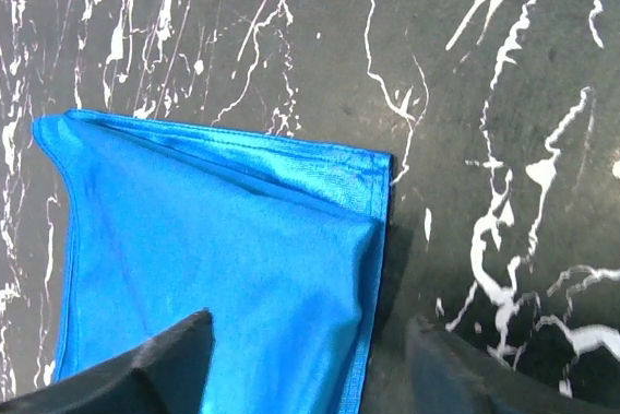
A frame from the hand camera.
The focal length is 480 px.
- Find: distance between gripper tips and the cloth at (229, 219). (Unit: mm) Roughly is fine. Number only.
= 87
